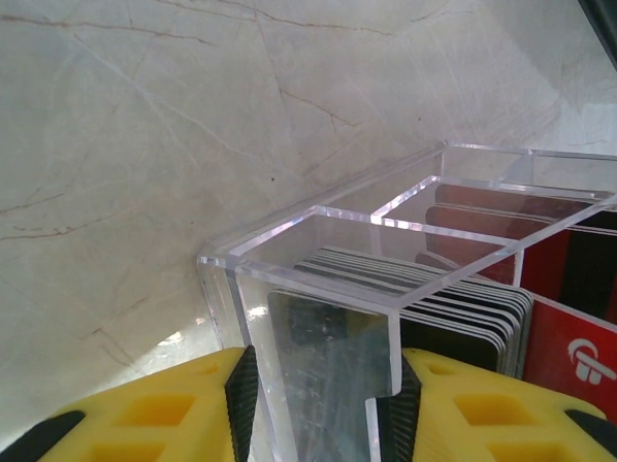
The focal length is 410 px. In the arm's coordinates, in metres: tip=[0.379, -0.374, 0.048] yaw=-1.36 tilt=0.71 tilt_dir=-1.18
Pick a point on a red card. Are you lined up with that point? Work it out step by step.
Red card: pixel (585, 358)
Going straight down, the gripper lands at: (322, 369)
Error right in the image ≈ 0.035 m
Error up in the image ≈ 0.008 m
Image right, in the arm's axes = (cos(yaw), sin(yaw)) = (cos(-1.36), sin(-1.36)) = (0.209, -0.978)
Image up, in the arm's axes = (-sin(yaw), cos(yaw)) = (0.978, 0.209)
Move = error right × image right + error up × image up = 0.035 × (0.209, -0.978) + 0.008 × (0.978, 0.209) = (0.015, -0.033) m
Goal = tip + move = (0.379, -0.374) + (0.015, -0.033) = (0.394, -0.407) m
Length of the move = √(0.015² + (-0.033)²) = 0.036 m
Lined up (within 0.02 m)? 0.036 ≥ 0.02, so no
